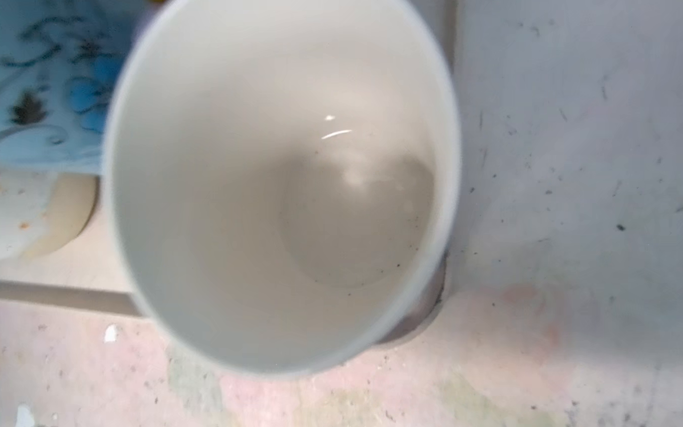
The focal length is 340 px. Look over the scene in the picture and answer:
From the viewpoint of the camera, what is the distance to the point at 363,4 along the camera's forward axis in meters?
0.080

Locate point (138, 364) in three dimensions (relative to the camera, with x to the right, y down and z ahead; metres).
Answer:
(-0.119, 0.083, 0.187)

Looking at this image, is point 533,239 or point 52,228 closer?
point 533,239

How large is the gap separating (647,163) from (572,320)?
0.060m

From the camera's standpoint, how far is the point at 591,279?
0.429 ft

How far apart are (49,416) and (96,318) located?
3.04 inches

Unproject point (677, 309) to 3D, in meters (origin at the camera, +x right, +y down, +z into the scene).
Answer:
(0.120, 0.032, 0.122)

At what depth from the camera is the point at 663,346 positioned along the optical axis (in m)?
0.122

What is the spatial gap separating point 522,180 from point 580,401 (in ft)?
0.273

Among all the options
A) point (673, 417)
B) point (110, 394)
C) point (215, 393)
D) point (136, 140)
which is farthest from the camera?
point (110, 394)

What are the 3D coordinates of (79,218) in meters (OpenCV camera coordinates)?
(-0.153, 0.004, 0.195)

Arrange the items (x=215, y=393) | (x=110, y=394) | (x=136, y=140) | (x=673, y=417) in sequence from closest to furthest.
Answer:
(x=136, y=140)
(x=673, y=417)
(x=215, y=393)
(x=110, y=394)

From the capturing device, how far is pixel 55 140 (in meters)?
0.107

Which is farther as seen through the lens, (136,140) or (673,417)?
(673,417)

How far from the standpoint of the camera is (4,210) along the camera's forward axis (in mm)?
155

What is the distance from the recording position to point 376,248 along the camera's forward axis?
0.505ft

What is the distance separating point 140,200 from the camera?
0.093 meters

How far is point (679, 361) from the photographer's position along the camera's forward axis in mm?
120

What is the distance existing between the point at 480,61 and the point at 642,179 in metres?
0.073

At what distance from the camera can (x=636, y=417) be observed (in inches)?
4.76

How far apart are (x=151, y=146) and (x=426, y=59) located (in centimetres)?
7.4

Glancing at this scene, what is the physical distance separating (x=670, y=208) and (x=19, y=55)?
0.208 metres

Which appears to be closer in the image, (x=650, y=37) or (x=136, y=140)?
(x=136, y=140)
